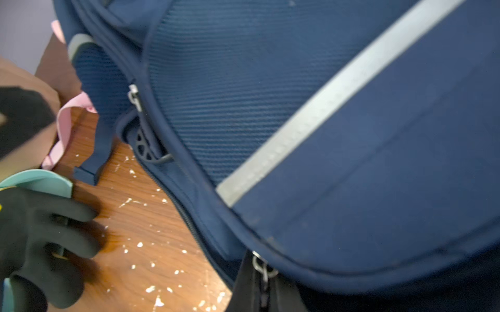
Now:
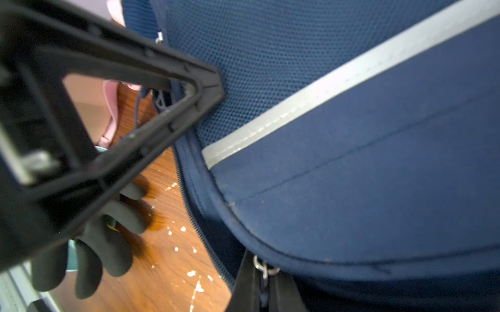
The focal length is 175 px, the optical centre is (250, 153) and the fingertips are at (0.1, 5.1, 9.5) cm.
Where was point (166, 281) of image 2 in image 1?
[123, 302]
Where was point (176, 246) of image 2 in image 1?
[133, 264]
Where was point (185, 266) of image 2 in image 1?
[144, 283]
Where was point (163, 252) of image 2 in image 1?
[120, 273]
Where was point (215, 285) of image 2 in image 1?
[176, 296]
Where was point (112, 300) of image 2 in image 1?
out of view
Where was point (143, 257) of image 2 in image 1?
[96, 282]
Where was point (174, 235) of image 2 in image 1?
[131, 252]
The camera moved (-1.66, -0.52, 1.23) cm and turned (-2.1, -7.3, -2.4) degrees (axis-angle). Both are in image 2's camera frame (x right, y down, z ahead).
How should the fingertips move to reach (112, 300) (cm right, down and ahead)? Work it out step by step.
In image 1: out of view, so can't triangulate
Depth by eye ≈ 22.7 cm
Right of the camera ≈ -17.9 cm
Down from the camera ≈ 17.8 cm
Offset = (right, down, depth) − fingertips = (-17.9, 17.8, 22.7) − (0.1, 5.1, 9.5) = (-18.0, 12.7, 13.2) cm
Between the fingers? no
